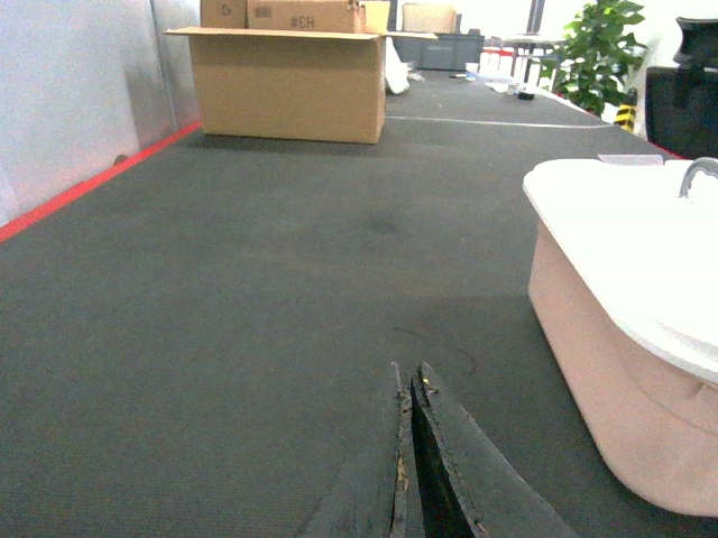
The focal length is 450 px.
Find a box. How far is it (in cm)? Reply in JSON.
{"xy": [297, 19], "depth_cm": 103.5}
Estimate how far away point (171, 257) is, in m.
0.606
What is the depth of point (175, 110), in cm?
120.6
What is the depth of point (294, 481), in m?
0.323
